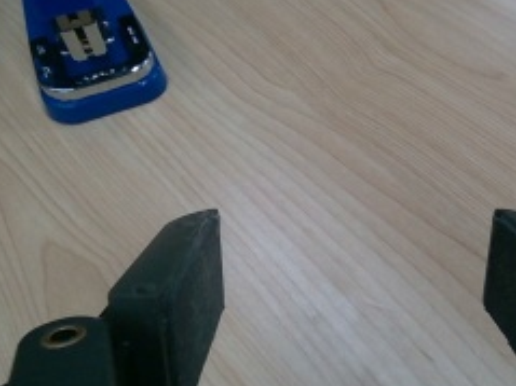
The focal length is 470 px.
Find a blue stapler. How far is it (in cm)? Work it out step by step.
Location: (102, 76)
Edge pixels: (32, 47), (133, 18)
Span in the image = √((133 − 32)² + (47 − 18)²) = 105 px
Physical span ≈ 5.1 cm
Depth = focal length × physical span ÷ span in the image = 470 × 5.1 ÷ 105 = 22.8 cm
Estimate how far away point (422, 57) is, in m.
0.256
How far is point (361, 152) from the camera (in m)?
0.217
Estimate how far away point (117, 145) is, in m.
0.216
